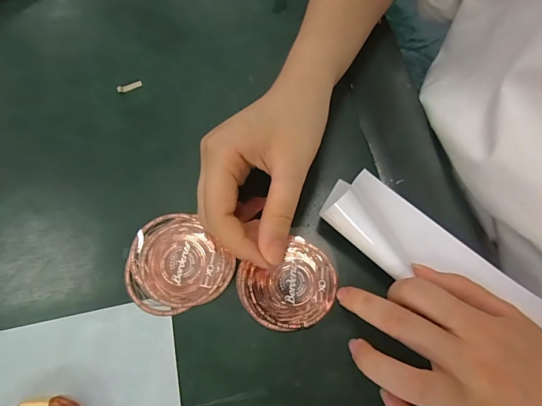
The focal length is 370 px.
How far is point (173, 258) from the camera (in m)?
0.266
